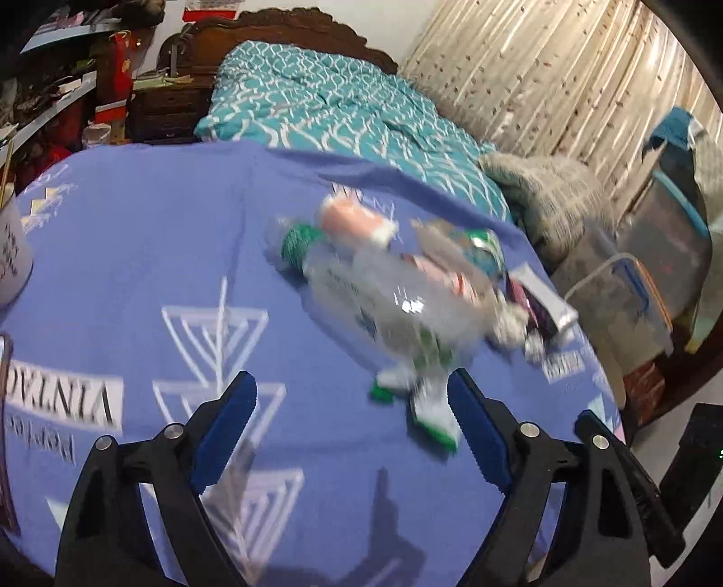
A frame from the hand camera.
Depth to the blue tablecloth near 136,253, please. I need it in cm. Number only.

20.0

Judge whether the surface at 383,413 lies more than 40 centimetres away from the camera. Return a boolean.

false

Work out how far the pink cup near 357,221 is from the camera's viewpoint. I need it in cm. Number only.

28.0

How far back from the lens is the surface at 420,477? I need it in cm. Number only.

17.2

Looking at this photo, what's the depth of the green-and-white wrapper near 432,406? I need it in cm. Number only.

19.4

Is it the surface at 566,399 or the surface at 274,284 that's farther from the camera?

surface at 566,399

